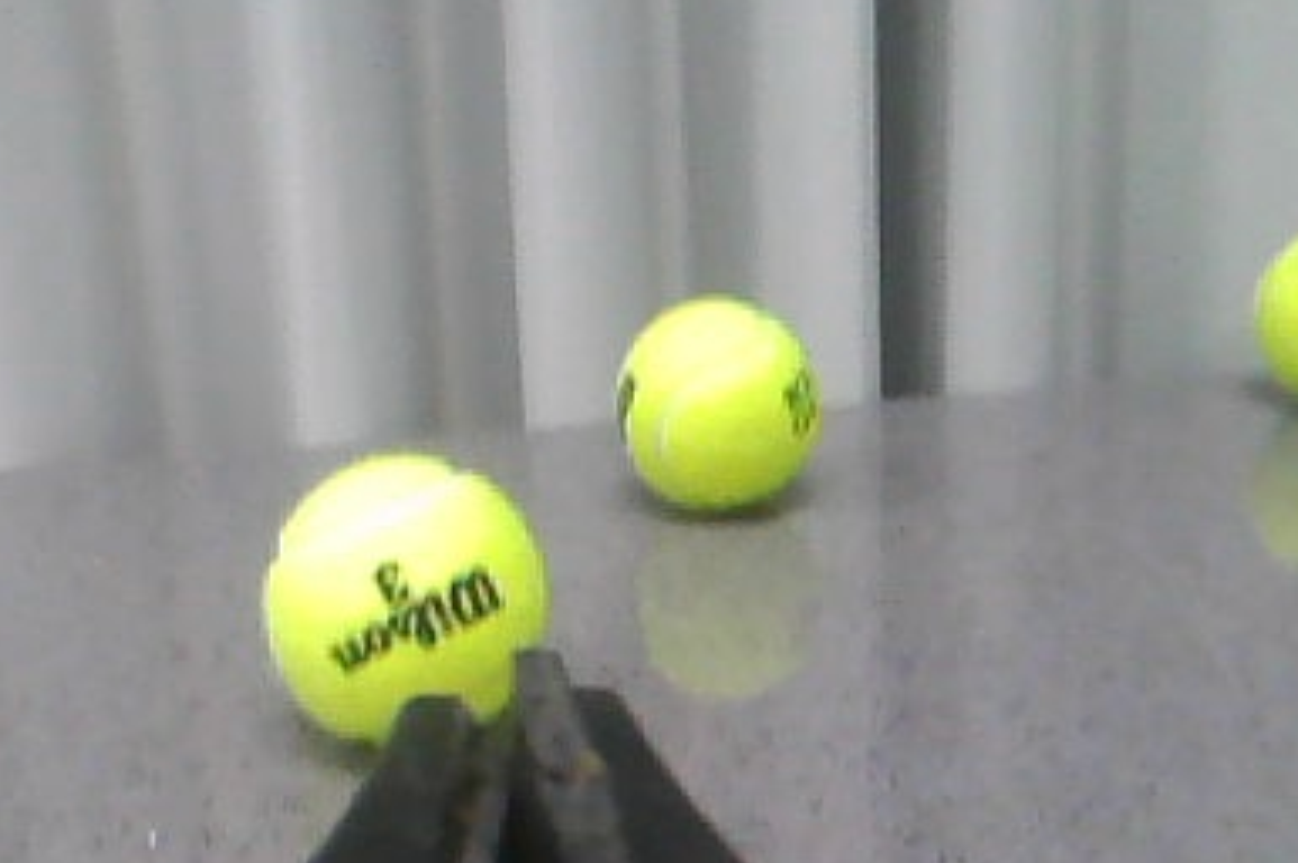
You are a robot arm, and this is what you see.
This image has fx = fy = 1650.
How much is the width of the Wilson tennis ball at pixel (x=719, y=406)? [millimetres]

The Wilson tennis ball at pixel (x=719, y=406) has a width of 65 mm.

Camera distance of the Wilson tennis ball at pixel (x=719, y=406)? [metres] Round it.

In this image, the depth of the Wilson tennis ball at pixel (x=719, y=406) is roughly 0.53 m.

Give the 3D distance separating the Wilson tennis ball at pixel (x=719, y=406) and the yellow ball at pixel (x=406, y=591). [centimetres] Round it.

The actual distance between the Wilson tennis ball at pixel (x=719, y=406) and the yellow ball at pixel (x=406, y=591) is close to 18 cm.

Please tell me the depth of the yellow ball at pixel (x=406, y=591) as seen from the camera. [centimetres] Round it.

The yellow ball at pixel (x=406, y=591) is at a depth of 37 cm.

